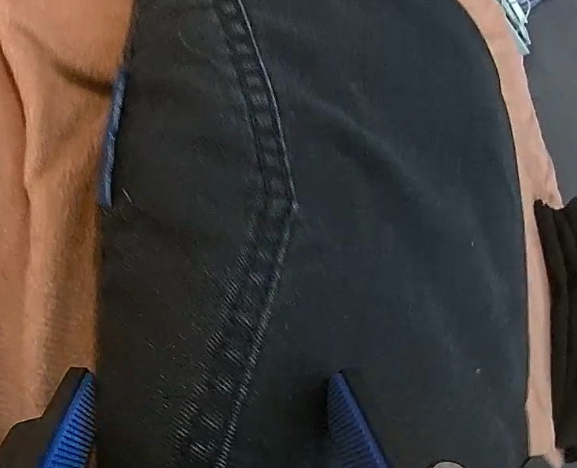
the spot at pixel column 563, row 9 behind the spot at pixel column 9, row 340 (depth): 126 cm
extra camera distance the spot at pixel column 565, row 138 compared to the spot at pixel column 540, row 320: 91 cm
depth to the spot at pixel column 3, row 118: 12 cm
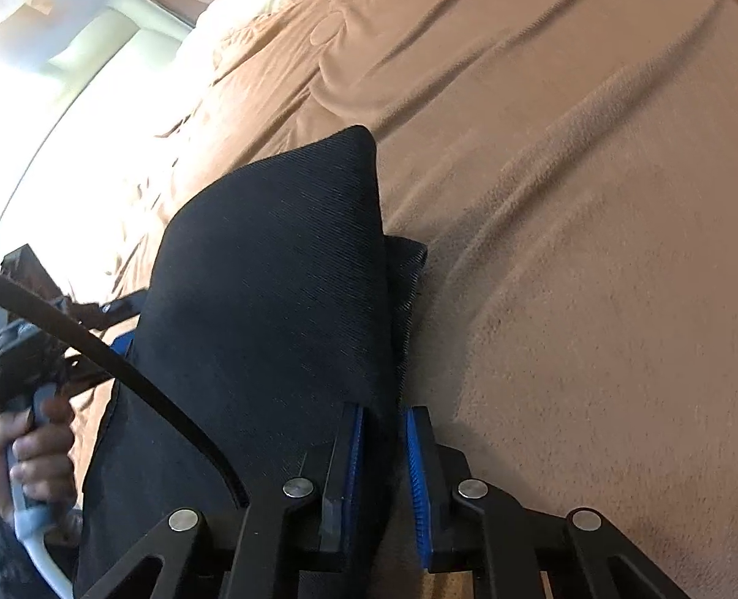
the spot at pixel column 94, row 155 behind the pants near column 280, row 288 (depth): 70 cm
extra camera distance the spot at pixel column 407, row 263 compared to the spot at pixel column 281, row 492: 7 cm
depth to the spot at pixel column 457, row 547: 6 cm
